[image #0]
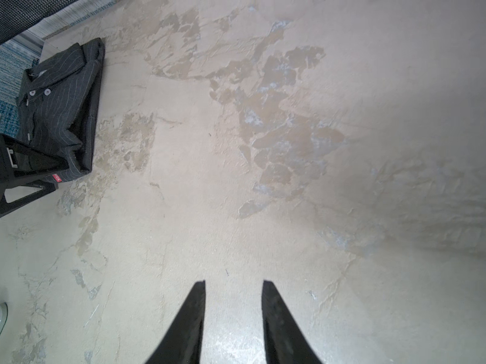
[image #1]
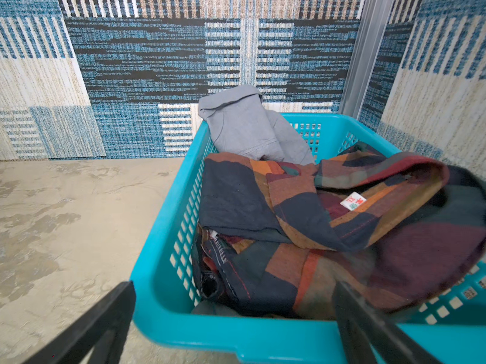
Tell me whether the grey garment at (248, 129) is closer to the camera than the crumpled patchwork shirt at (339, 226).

No

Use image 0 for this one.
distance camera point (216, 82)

24.5 cm

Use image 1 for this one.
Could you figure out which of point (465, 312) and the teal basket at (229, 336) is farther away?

Point (465, 312)

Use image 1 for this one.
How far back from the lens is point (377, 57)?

40.5 cm

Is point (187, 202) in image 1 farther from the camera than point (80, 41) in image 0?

No

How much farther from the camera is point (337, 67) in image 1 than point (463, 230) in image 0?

29.5 cm

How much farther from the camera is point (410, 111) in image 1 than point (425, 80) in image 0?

17.3 cm

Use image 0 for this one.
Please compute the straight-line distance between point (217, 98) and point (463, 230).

23.7 cm

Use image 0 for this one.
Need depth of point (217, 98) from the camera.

24.1 cm

